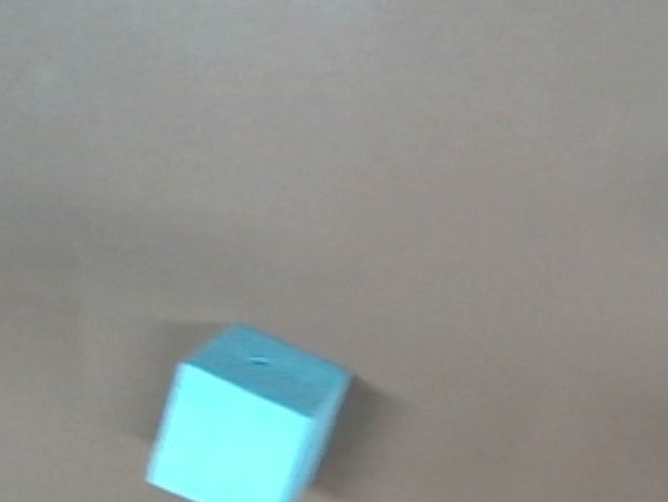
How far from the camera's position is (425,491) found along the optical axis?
1.441 ft

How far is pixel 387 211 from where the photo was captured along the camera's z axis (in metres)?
0.41

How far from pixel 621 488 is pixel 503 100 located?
18.8cm

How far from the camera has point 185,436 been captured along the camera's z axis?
0.40 m

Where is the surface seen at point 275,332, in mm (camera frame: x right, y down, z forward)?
(-26, 39, 440)

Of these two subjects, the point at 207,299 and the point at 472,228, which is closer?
the point at 472,228

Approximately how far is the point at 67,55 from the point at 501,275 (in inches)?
8.38

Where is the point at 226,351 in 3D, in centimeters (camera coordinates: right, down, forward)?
(-4.6, 4.5, 41.1)

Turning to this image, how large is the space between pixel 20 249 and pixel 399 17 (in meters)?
0.21

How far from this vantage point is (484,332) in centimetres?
41.4

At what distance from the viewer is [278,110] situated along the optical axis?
1.363 ft

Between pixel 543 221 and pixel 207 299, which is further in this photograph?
pixel 207 299

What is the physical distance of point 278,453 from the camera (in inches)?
15.26

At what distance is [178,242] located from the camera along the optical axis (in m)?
0.44

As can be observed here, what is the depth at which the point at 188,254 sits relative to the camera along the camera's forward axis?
442 mm

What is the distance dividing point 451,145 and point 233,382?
136 mm

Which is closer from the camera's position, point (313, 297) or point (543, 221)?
point (543, 221)

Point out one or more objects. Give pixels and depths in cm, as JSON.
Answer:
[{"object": "loose light blue block", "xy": [247, 429], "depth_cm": 38.8}]
